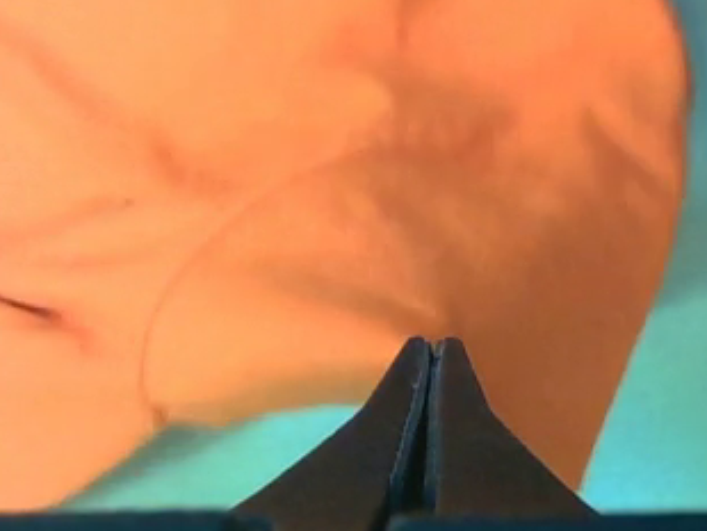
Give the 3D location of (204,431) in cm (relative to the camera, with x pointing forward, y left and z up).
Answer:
(35.3, 5.6, -6.3)

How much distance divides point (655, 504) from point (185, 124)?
0.21 meters

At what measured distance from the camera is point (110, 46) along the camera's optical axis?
34.9 cm

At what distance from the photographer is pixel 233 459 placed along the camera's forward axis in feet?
1.14

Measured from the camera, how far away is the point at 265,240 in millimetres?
284

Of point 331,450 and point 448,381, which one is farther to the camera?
point 448,381

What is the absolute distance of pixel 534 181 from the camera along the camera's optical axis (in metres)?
0.25

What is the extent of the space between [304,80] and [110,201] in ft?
0.29

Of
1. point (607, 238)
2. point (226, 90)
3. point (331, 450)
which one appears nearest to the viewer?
point (331, 450)

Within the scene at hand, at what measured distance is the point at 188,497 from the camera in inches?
14.20

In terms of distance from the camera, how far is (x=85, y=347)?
34.2 cm

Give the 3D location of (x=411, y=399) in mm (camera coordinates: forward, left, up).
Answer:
(114, -8, -17)

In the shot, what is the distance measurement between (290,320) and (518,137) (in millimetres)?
87

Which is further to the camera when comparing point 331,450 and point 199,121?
point 199,121

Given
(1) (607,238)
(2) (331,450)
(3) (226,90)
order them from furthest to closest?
(3) (226,90), (1) (607,238), (2) (331,450)

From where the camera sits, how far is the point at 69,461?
0.36m

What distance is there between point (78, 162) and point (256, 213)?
0.10 m

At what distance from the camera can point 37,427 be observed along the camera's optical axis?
0.36 meters

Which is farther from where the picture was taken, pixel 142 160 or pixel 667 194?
pixel 142 160

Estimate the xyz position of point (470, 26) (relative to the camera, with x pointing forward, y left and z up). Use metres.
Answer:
(0.283, -0.038, 0.077)

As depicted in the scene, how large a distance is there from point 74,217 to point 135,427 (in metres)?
0.08

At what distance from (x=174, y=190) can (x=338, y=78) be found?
0.237 feet

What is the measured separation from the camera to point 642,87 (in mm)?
249
